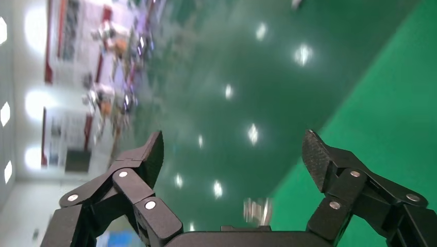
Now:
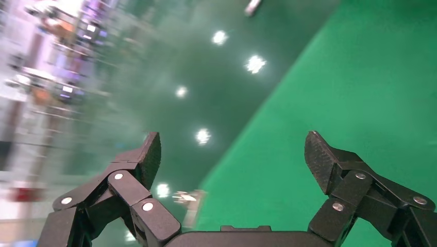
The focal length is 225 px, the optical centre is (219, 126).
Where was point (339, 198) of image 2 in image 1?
on the gripper
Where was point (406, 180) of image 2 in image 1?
out of view
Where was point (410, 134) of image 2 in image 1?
out of view
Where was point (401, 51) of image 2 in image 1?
out of view
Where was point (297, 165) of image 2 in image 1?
hidden
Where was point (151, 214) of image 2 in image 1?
on the gripper
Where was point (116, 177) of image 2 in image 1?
on the gripper
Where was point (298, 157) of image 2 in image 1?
hidden
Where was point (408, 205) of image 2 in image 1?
on the gripper
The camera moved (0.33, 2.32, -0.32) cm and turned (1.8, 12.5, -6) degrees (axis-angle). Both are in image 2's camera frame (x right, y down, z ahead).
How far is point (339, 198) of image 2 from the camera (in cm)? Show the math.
Match in image 1: it moves with the camera, so can't triangulate
Depth ≈ 8.9 cm
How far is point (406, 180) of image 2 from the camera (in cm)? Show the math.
Match in image 1: out of view, so can't triangulate
Depth ≈ 22.0 cm
